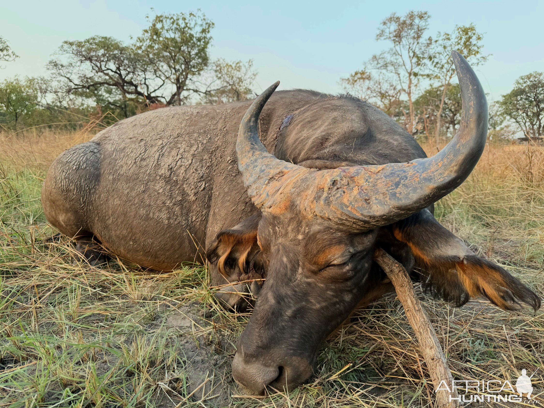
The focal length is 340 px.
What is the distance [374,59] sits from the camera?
91.6 feet

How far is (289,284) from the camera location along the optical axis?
195 centimetres

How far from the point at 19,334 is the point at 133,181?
1754 millimetres

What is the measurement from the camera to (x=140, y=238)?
3.63m

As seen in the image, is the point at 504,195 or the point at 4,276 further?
the point at 504,195

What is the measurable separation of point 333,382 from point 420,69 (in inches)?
1145

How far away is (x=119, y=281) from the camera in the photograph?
133 inches

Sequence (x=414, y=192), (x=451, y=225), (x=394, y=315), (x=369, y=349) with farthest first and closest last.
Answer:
1. (x=451, y=225)
2. (x=394, y=315)
3. (x=369, y=349)
4. (x=414, y=192)

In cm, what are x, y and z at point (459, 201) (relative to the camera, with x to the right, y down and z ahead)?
(346, -4, 636)

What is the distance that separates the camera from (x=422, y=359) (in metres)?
2.24

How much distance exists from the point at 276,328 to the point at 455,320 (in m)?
1.81

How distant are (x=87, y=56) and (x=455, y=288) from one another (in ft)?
110

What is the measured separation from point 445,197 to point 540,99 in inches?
737

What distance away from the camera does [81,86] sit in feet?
92.3

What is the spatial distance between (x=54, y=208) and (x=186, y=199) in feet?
5.36

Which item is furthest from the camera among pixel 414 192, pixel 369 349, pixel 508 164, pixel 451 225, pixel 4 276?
pixel 508 164

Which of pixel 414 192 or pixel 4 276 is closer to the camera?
pixel 414 192

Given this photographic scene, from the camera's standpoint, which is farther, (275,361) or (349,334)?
(349,334)

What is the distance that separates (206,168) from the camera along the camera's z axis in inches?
139

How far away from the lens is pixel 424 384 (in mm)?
2006

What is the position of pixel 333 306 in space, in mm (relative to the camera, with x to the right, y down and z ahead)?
(355, 589, 1979)

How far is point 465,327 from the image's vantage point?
8.95 feet

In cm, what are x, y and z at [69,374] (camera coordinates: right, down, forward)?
(-112, 94, 190)
